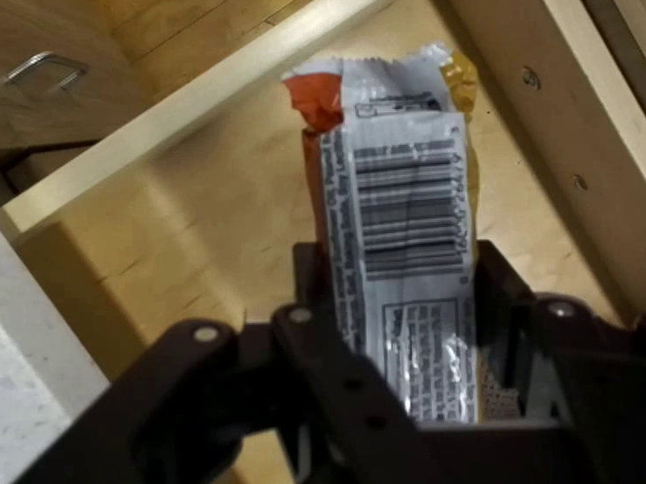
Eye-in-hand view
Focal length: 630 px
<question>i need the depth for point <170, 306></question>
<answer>33.8 cm</answer>
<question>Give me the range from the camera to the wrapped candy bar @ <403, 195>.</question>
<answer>15.6 cm</answer>
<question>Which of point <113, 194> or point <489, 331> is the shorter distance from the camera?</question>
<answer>Point <489, 331></answer>
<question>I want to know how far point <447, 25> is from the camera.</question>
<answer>32.5 cm</answer>
